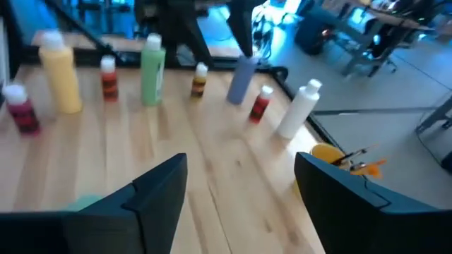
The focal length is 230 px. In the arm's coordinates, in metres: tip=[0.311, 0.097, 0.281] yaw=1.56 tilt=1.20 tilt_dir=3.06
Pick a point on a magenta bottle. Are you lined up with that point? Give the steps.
Magenta bottle: pixel (19, 105)
Where the gripper would land if it went straight down: below the image
Gap right in the image ≈ -0.318 m
Gap up in the image ≈ 0.231 m
Image right, in the arm's axes = (cos(yaw), sin(yaw)) = (cos(1.56), sin(1.56)) = (0.011, 1.000)
Image up, in the arm's axes = (-sin(yaw), cos(yaw)) = (-1.000, 0.011)
Move = gap right × image right + gap up × image up = -0.318 × (0.011, 1.000) + 0.231 × (-1.000, 0.011) = (-0.234, -0.315) m
Goal = tip + move = (0.311, 0.097) + (-0.234, -0.315) = (0.077, -0.218) m
Length of the move = √((-0.234)² + (-0.315)²) = 0.392 m
Lined up (within 0.02 m)? 0.392 ≥ 0.02, so no
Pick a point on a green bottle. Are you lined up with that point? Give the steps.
Green bottle: pixel (152, 53)
Where the gripper would land if it went straight down: below the image
Gap right in the image ≈ -0.136 m
Gap up in the image ≈ 0.389 m
Image right, in the arm's axes = (cos(yaw), sin(yaw)) = (cos(1.56), sin(1.56)) = (0.011, 1.000)
Image up, in the arm's axes = (-sin(yaw), cos(yaw)) = (-1.000, 0.011)
Move = gap right × image right + gap up × image up = -0.136 × (0.011, 1.000) + 0.389 × (-1.000, 0.011) = (-0.390, -0.132) m
Goal = tip + move = (0.311, 0.097) + (-0.390, -0.132) = (-0.079, -0.035) m
Length of the move = √((-0.390)² + (-0.132)²) = 0.412 m
Lined up (within 0.02 m)? 0.412 ≥ 0.02, so no
